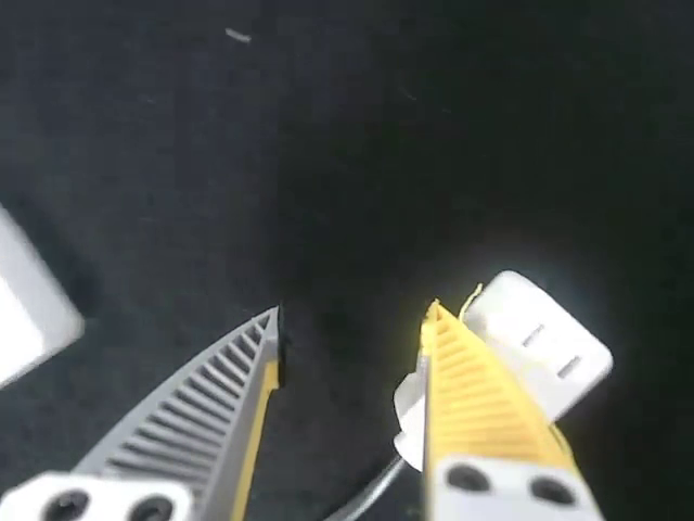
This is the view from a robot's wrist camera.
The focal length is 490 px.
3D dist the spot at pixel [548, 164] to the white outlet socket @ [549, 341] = 5 centimeters.
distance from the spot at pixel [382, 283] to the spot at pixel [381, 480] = 6 centimeters.
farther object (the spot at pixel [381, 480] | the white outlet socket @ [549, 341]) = The spot at pixel [381, 480].
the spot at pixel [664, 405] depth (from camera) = 14 centimeters.
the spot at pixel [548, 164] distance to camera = 14 centimeters.
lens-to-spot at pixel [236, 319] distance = 14 centimeters.
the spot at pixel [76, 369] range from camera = 14 centimeters.
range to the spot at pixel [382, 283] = 14 centimeters.
